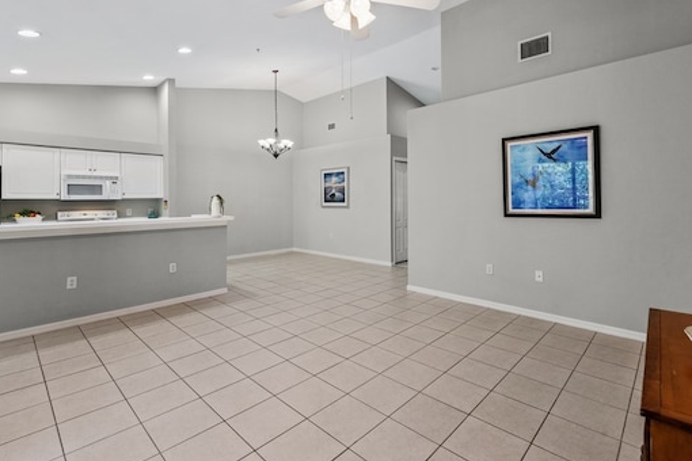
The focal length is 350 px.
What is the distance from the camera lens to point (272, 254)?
27.7 ft

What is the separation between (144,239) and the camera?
13.9 ft

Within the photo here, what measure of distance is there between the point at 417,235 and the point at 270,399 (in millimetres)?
3091

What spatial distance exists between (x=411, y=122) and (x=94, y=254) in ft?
13.7

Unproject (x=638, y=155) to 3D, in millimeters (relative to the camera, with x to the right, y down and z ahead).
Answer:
(2641, -683, 3046)

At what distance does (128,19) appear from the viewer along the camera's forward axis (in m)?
3.89

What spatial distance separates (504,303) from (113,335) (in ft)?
13.6

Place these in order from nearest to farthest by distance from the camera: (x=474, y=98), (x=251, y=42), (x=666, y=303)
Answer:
(x=666, y=303) → (x=474, y=98) → (x=251, y=42)

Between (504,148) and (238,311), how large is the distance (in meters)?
3.63

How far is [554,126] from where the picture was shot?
352 cm

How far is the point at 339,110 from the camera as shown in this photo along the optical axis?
7.90 m

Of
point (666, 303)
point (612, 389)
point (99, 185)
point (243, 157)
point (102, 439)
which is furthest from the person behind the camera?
point (243, 157)

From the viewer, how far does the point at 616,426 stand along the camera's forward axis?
2.01m

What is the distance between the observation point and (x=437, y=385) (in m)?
2.49

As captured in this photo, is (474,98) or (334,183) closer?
(474,98)

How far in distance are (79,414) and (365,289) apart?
3515 millimetres

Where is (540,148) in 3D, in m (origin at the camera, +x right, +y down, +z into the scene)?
(2.07, -0.88, 3.60)

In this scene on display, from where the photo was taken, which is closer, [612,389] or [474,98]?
[612,389]

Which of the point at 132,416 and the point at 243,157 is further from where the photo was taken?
the point at 243,157

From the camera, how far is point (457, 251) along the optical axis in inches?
175

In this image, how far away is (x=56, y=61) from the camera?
15.5 ft

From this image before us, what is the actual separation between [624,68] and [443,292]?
3061mm

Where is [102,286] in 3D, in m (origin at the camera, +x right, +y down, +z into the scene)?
(-2.67, 0.61, 3.93)
